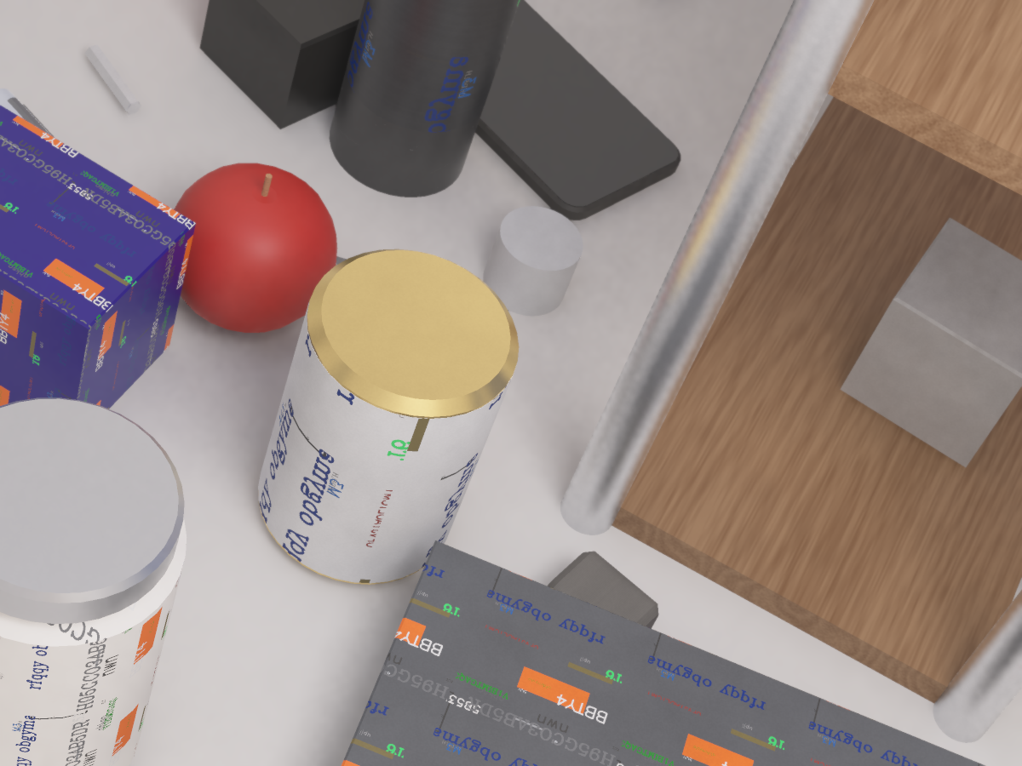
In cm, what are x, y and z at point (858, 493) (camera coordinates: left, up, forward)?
(-13.9, -4.4, 89.5)

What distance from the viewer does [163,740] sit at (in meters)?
0.762

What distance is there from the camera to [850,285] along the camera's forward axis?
96.8cm

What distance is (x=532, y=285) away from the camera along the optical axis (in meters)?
0.911

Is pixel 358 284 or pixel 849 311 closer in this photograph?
pixel 358 284

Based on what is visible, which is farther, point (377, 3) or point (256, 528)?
point (377, 3)

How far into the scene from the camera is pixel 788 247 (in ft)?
3.192

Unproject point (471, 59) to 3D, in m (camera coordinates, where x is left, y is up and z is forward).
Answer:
(0.016, 0.130, 0.894)

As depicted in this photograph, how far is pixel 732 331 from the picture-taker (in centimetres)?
93.3

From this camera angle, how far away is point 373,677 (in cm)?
79.8

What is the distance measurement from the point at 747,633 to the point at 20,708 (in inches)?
11.84

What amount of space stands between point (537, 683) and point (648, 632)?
0.049m

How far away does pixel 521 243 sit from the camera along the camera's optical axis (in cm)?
91.0

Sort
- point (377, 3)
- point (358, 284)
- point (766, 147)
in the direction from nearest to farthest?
point (766, 147), point (358, 284), point (377, 3)

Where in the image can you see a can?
(385, 414)

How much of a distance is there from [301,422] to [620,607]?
139mm

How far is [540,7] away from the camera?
1.051 metres

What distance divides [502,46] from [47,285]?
0.229 metres
